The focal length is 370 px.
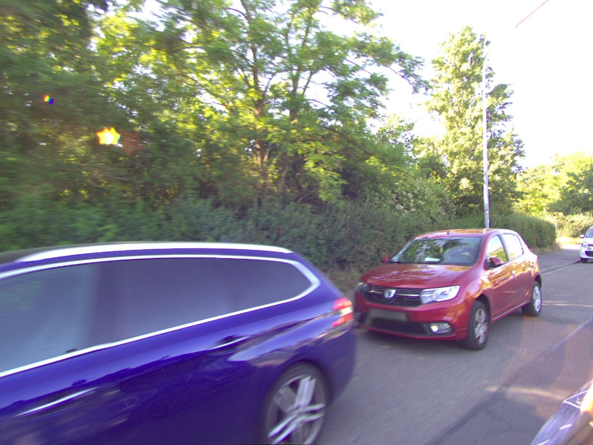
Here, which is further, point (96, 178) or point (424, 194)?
point (424, 194)

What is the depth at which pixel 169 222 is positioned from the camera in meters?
6.61

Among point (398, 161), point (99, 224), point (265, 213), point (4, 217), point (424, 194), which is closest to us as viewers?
point (4, 217)

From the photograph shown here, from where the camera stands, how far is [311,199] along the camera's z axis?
991 cm

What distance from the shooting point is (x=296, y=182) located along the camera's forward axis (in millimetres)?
9899

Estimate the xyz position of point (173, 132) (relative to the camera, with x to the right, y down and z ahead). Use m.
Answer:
(-2.43, -1.70, 7.14)

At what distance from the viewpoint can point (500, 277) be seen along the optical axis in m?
5.28

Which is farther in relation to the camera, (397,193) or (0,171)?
(397,193)

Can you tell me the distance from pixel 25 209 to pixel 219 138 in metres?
3.30

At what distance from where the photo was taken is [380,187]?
10.7 meters

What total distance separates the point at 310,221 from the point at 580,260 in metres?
14.1

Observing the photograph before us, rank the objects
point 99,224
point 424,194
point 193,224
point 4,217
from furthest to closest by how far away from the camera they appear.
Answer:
point 424,194 > point 193,224 > point 99,224 > point 4,217

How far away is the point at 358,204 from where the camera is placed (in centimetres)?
1057

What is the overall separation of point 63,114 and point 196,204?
319 centimetres

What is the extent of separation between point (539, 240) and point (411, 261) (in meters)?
17.3

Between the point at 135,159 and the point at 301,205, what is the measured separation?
15.4ft

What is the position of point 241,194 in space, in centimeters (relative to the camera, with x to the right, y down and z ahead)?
(-112, -54, 747)

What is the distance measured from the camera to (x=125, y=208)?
20.7 feet

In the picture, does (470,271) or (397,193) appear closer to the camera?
(470,271)

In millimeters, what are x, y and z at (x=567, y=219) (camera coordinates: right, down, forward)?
(20592, -217, 29035)

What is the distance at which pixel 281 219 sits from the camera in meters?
7.60

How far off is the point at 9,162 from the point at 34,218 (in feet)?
2.43

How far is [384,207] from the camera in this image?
9781 millimetres
